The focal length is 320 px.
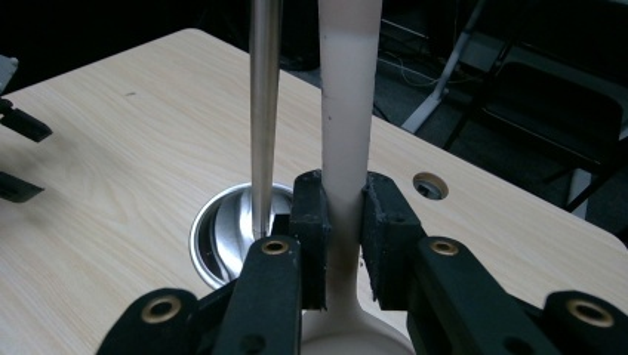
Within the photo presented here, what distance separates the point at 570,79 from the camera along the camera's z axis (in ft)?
3.859

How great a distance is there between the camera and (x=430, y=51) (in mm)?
1922

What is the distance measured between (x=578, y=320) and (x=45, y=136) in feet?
1.582

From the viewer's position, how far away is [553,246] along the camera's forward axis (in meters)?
0.388

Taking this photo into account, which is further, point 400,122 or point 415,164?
point 400,122

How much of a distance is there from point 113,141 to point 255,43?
0.317m

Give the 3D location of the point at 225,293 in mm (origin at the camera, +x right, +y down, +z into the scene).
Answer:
(-19, 25, 69)

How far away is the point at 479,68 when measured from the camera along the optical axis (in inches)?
63.01

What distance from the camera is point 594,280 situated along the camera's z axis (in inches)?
14.33

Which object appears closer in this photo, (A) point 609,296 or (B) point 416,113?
(A) point 609,296

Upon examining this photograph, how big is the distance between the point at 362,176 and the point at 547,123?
120.9cm

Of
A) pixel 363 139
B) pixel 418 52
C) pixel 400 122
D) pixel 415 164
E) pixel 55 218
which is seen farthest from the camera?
pixel 418 52

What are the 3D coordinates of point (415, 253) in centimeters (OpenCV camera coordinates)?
(2.3, 1.8, 7.4)

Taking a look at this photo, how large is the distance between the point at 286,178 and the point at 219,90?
214 mm

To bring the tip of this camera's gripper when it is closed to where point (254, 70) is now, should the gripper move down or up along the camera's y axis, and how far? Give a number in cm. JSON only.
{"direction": "up", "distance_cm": 7.7}

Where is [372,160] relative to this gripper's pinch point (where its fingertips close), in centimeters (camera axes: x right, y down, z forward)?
(7.4, -3.0, 34.0)

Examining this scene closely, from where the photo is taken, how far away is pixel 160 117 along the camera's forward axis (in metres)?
0.463

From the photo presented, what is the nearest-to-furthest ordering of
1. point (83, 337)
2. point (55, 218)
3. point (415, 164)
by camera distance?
point (83, 337) → point (55, 218) → point (415, 164)

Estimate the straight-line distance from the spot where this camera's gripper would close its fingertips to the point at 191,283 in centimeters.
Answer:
25.0

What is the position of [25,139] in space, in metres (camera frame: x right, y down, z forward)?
(-0.363, -0.047, 0.404)

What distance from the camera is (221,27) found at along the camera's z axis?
121.6 cm

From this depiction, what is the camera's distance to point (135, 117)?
1.498 feet

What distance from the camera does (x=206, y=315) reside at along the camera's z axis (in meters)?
0.064

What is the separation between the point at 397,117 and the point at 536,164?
2.269 feet

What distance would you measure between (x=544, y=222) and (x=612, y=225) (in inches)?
51.98

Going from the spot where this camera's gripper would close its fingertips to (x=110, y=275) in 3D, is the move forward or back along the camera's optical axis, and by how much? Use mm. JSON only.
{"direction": "forward", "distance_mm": 189}
